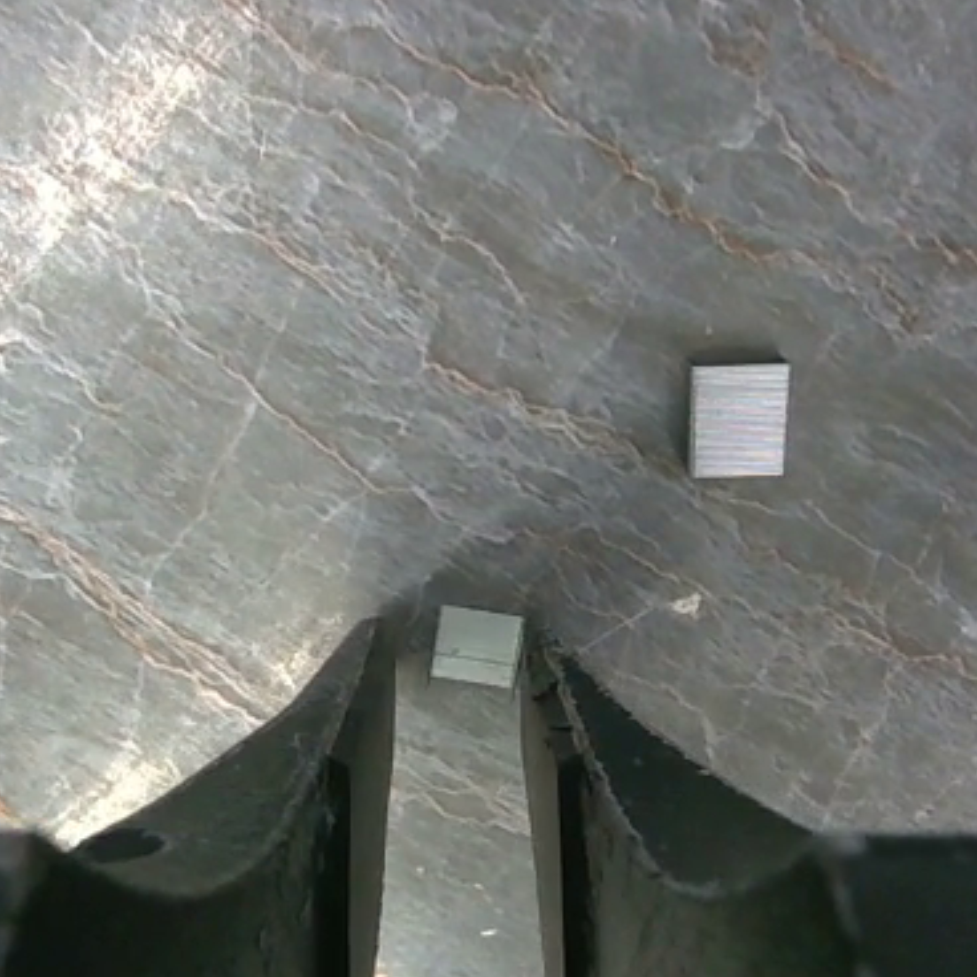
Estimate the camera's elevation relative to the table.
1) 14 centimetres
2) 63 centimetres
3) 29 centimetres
1
